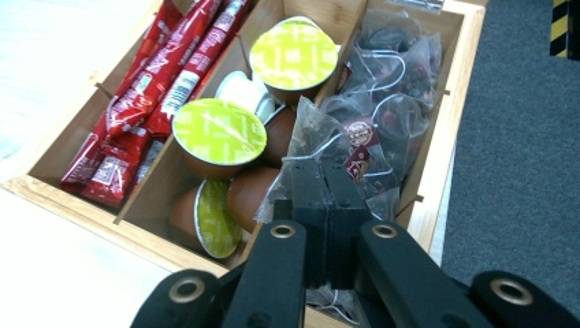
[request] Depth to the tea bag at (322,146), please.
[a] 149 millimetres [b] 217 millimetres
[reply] a
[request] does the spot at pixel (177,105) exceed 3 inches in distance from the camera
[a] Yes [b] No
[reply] a
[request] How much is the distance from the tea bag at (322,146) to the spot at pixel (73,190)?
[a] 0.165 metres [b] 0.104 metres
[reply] a
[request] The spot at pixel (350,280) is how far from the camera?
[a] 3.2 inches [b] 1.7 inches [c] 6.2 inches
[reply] a
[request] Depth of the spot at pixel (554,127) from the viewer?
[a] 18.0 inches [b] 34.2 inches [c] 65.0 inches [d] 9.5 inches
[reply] b
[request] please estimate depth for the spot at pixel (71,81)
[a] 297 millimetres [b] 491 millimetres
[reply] a
